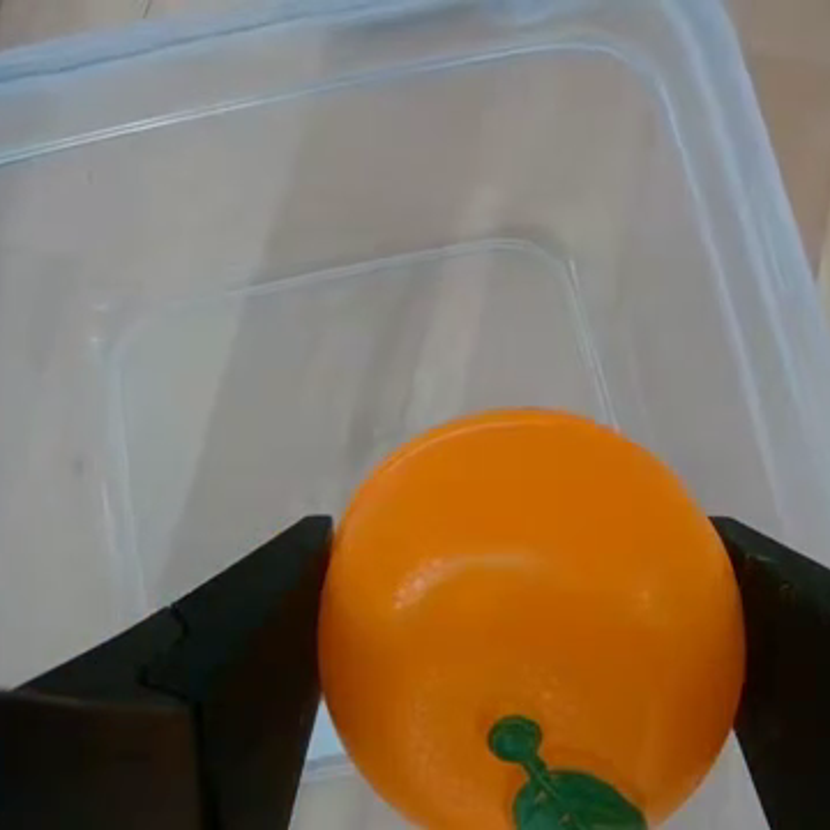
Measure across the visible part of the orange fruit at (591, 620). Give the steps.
Physical size ≈ 4.8 cm
Opposite edges: (319, 620), (741, 620)
Size in pixels = 741 - 319 = 422 px
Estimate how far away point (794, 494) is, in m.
0.172
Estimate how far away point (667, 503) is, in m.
0.085
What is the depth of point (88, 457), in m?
0.187
